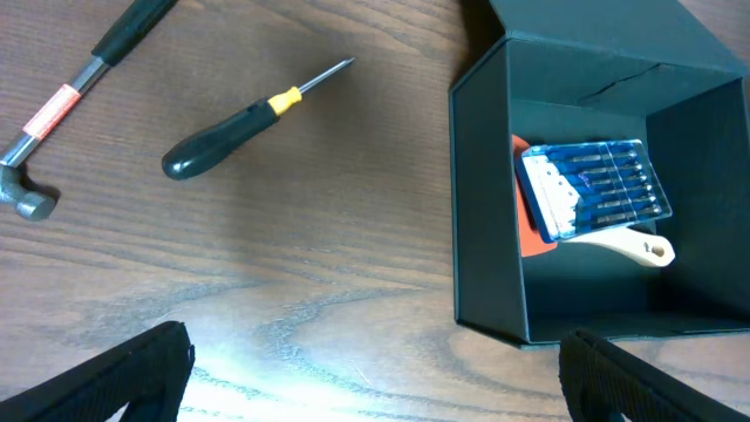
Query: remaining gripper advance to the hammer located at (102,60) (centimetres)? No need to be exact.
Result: 18 centimetres
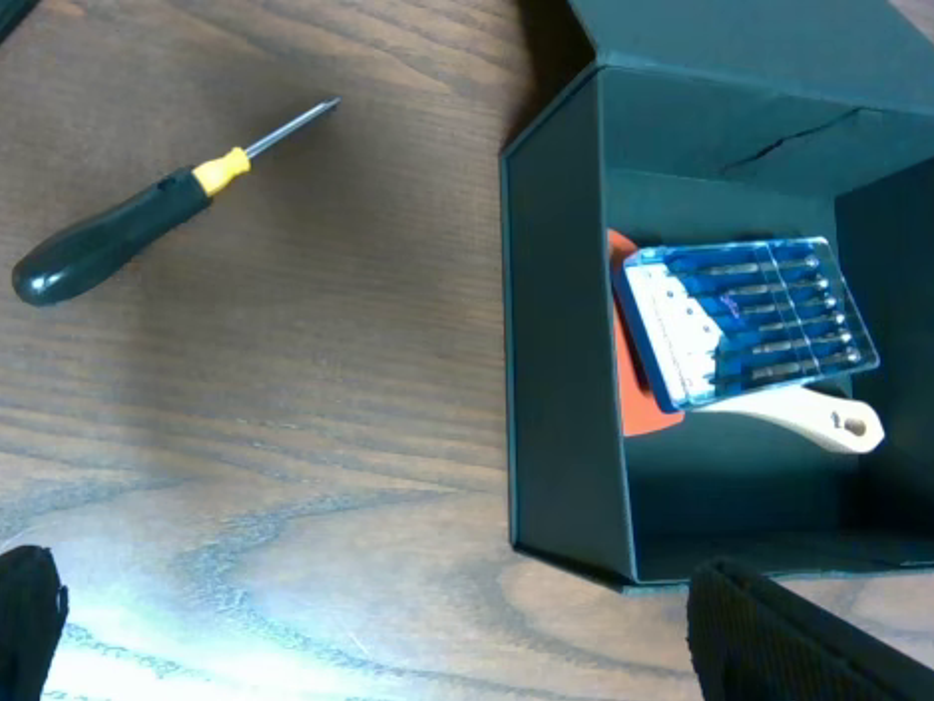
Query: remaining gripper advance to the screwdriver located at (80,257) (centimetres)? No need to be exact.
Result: 16 centimetres
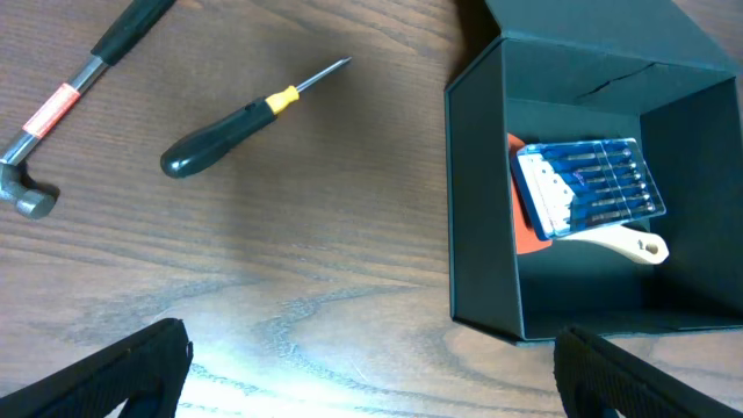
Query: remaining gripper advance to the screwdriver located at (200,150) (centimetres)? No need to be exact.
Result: 16 centimetres
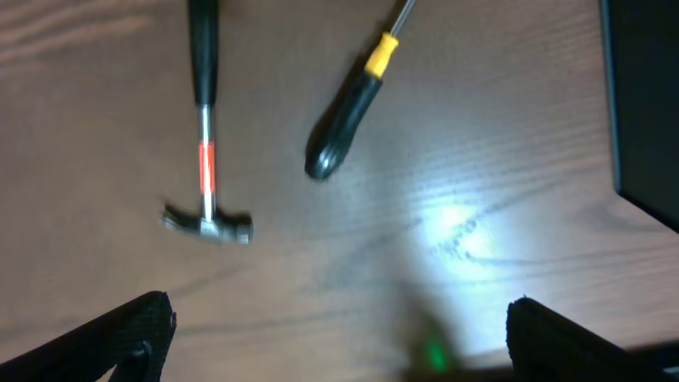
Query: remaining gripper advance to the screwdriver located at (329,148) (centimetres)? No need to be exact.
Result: 14 centimetres
